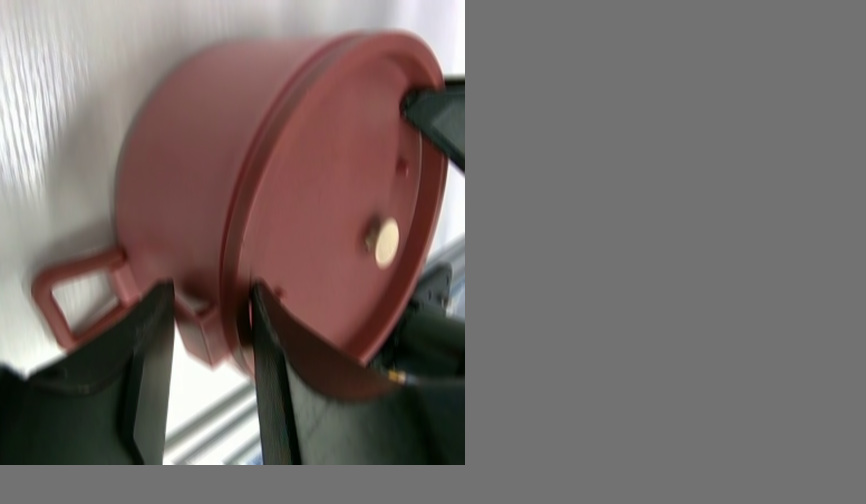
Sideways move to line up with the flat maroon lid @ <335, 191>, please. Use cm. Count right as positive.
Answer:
4.9
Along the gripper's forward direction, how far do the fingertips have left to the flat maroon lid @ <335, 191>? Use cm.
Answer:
4.2
